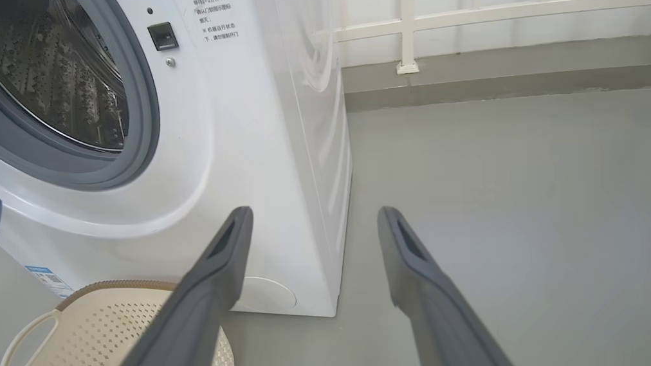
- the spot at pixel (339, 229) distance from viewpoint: 564 mm.
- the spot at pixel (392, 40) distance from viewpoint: 1024 mm.
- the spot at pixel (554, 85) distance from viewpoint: 948 mm.
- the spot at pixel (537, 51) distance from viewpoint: 1025 mm.
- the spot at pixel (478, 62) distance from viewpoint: 1039 mm.
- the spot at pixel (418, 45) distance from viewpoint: 1066 mm.
